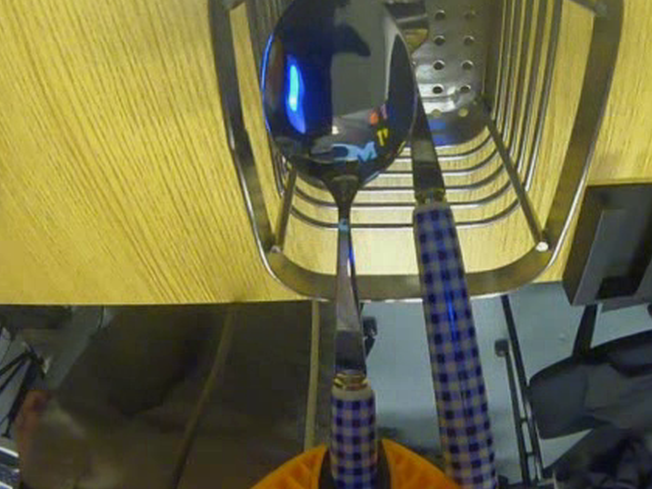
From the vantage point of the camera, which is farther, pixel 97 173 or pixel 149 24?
pixel 97 173

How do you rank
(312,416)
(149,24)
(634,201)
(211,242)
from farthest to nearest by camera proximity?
(312,416) → (211,242) → (634,201) → (149,24)

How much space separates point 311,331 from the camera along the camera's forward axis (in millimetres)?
542

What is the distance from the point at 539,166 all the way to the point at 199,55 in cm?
16.7

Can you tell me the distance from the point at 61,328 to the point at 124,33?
4.465 feet

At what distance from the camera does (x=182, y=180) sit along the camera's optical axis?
0.804 ft

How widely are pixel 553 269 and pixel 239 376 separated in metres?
0.324

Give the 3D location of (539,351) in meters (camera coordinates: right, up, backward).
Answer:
(0.609, -0.354, -1.341)

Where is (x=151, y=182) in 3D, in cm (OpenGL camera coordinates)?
(-8.9, 3.6, -24.7)

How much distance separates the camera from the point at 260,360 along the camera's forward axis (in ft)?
1.646

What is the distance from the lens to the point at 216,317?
0.585m

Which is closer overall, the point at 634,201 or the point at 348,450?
the point at 348,450

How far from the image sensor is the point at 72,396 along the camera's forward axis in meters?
0.476

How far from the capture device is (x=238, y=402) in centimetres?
44.6

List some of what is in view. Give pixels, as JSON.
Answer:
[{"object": "wire cutlery holder", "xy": [579, 58]}, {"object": "fork", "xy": [452, 337]}]

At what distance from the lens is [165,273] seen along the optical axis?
11.67 inches

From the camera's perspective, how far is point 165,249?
0.281 meters

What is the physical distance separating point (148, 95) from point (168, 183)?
5.5cm
